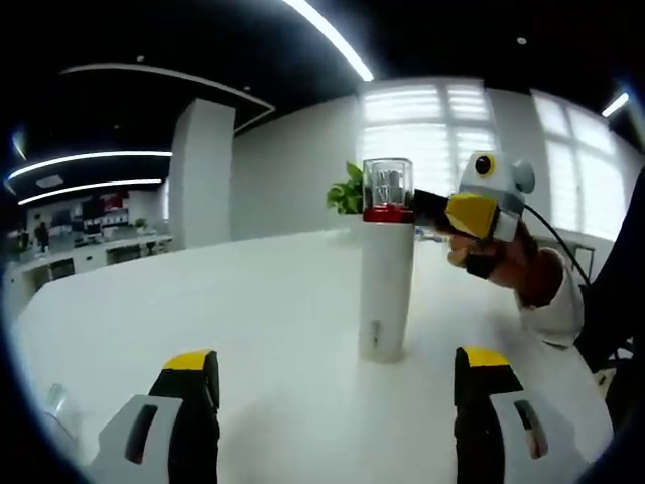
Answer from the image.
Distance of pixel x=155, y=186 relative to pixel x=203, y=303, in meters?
5.928 m.

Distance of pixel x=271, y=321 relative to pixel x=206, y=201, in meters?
2.902 m.

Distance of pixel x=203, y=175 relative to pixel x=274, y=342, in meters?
2.999 m.

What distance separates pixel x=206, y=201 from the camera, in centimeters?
249.6 cm.

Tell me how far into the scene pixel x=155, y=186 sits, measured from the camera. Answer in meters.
3.881 m.

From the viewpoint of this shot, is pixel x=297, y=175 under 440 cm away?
Yes.

